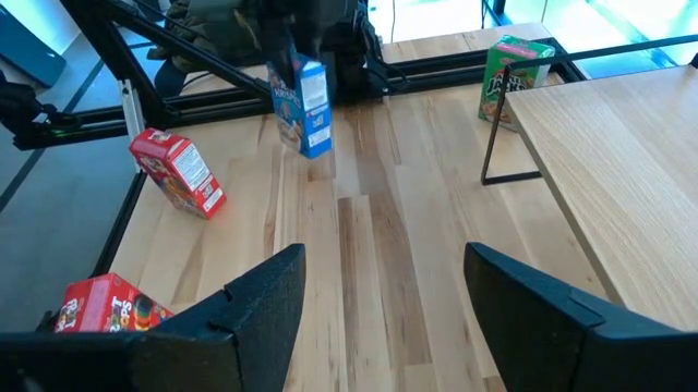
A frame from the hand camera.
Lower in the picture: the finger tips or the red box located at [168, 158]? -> In the picture, the finger tips appear lower than the red box located at [168, 158].
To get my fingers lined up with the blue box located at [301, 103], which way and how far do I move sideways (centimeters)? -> It comes to 7.8 cm to the left.
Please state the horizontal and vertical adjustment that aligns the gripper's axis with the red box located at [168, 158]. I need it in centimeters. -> You'd move 23.5 cm to the left and 5.0 cm down.
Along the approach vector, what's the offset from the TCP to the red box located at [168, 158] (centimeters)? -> Around 31.4 cm to go.
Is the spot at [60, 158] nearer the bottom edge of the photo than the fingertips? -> No.
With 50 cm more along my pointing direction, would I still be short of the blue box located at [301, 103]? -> no
